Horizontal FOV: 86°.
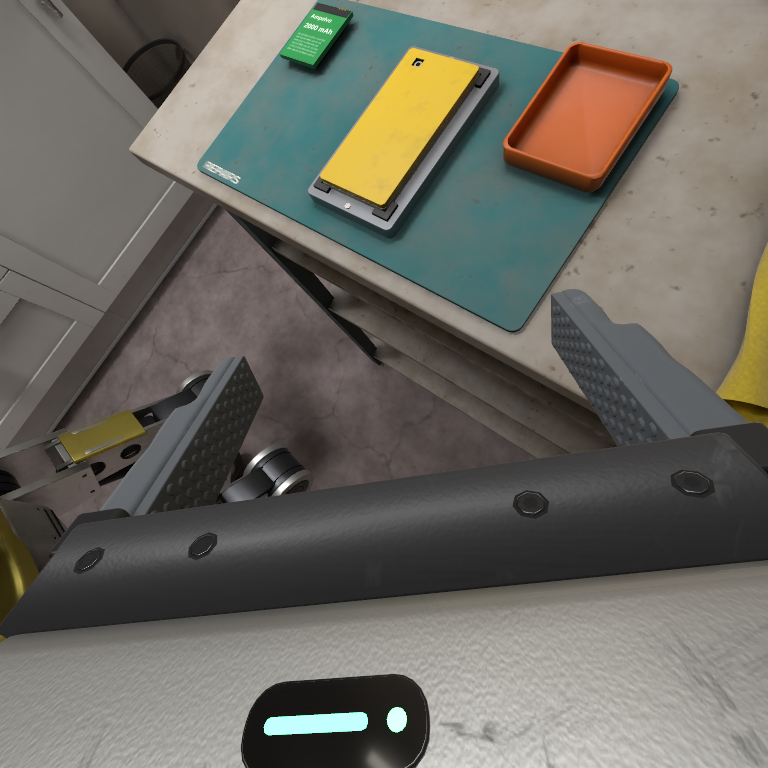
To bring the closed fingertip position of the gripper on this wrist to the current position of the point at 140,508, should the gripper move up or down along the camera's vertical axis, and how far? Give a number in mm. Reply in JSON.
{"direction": "down", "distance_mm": 42}

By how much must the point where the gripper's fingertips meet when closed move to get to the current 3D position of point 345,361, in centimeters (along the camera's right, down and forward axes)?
(-12.2, -5.6, 110.7)

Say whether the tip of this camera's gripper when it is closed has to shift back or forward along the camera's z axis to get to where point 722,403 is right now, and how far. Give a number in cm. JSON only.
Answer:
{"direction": "back", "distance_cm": 7.1}

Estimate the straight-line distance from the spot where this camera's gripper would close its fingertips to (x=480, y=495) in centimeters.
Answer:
9.7

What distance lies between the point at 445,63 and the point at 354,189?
0.125 meters

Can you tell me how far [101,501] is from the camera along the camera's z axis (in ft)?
4.484

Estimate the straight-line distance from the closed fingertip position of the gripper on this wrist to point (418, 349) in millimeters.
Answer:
623

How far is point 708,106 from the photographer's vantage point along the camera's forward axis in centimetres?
28.8

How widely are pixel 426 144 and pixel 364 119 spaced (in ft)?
0.202

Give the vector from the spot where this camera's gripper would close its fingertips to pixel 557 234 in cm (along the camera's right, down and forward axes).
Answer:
(11.8, -9.2, 13.8)

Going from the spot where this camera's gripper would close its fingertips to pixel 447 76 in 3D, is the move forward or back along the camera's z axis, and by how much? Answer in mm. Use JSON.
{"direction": "forward", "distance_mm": 170}

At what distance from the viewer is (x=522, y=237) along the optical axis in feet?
0.971

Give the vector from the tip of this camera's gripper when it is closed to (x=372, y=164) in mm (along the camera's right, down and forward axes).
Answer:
(-13, -158, 168)

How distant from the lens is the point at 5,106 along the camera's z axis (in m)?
0.938

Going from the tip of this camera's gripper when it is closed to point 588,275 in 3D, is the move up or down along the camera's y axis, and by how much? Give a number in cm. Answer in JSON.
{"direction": "up", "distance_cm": 6.1}

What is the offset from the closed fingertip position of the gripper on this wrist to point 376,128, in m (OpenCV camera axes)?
(-0.010, -0.190, 0.175)

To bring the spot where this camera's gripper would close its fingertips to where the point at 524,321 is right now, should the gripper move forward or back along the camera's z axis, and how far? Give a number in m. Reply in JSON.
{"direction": "forward", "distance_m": 0.129}

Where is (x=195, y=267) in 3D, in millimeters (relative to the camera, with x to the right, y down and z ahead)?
(-690, -427, 1510)

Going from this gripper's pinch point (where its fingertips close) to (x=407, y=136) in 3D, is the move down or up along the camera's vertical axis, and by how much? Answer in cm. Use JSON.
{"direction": "up", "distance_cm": 17.8}

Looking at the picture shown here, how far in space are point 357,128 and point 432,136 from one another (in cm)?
6.4
